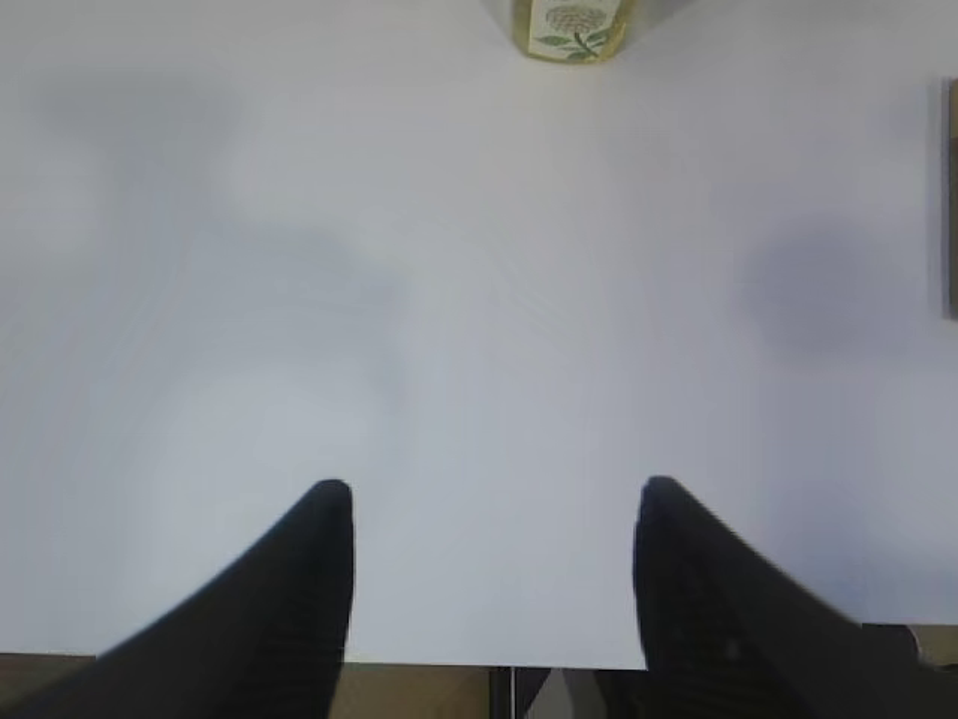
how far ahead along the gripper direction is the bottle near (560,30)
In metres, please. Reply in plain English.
The along-axis distance from the fingertips to the bottle near (560,30) works out to 0.294 m.
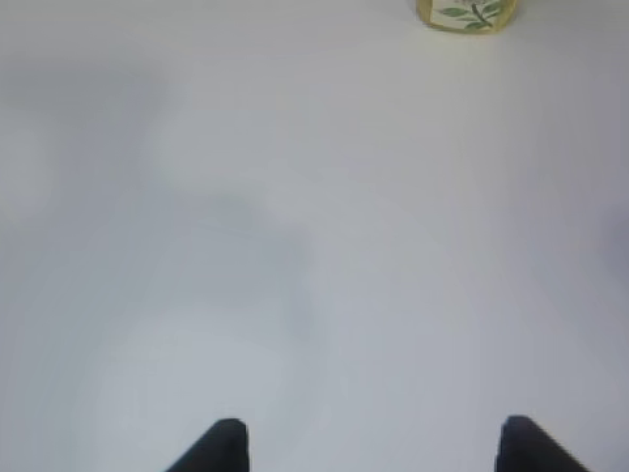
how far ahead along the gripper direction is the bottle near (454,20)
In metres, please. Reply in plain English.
The along-axis distance from the fingertips to the bottle near (454,20) works out to 0.315 m.
